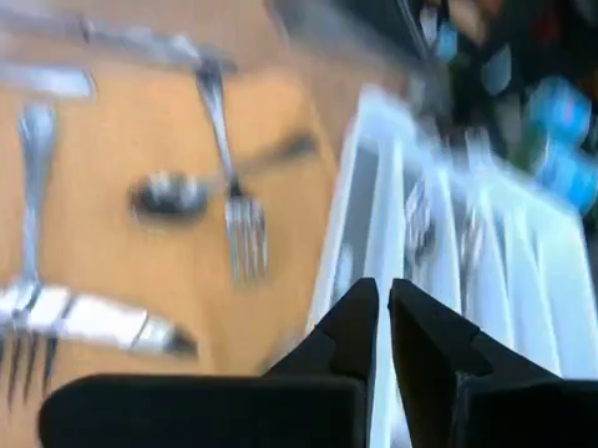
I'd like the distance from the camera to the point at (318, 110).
Roughly 15.8 inches.
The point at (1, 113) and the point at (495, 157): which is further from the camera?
The point at (495, 157).
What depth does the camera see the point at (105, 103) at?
Roughly 12.1 inches.
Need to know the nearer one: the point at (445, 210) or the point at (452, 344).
The point at (452, 344).
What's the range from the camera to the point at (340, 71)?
Roughly 17.3 inches.
